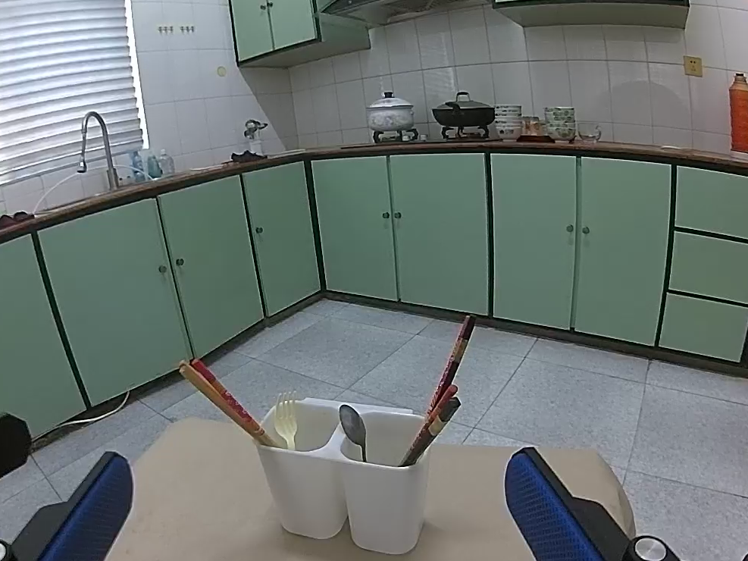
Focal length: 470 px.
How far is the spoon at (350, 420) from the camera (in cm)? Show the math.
True size ≈ 4.4 cm
Edge pixels: (342, 404), (365, 449)
Size in the image = sqrt((365 - 342)^2 + (449 - 404)^2) = 51 px
Depth = focal length * true size / size in the image = 470 * 4.4 / 51 = 40.5 cm
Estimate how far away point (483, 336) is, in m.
1.895
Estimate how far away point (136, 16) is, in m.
1.892
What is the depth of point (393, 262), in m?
2.164
